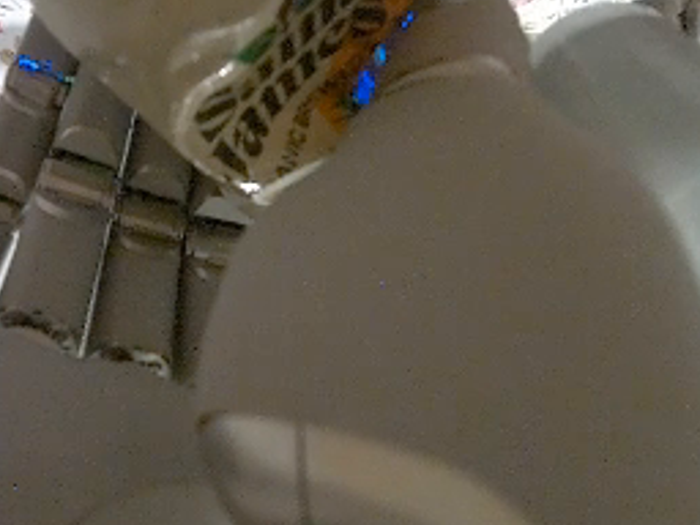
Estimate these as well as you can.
(1) distance from camera to point (121, 263)? Answer in inches. Leave out the unit.
Solution: 4.2
(2) Which would the camera see as farther away: point (365, 509) or point (110, 154)?
Solution: point (110, 154)
(3) how far apart point (627, 444) and point (110, 154)
Answer in inches. Leave out the unit.
Solution: 3.5
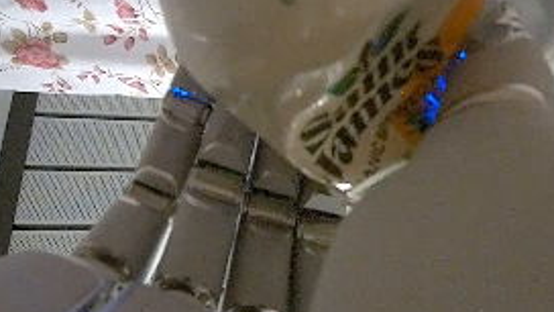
(4) distance from camera to point (108, 62)? Answer in inches. Leave out the unit.
Solution: 29.3
(5) Which would the camera see as farther away: point (15, 84) or point (58, 168)?
Solution: point (58, 168)
(6) how far apart point (58, 168) and point (15, 84)
Answer in inches. Leave out the unit.
Solution: 30.8
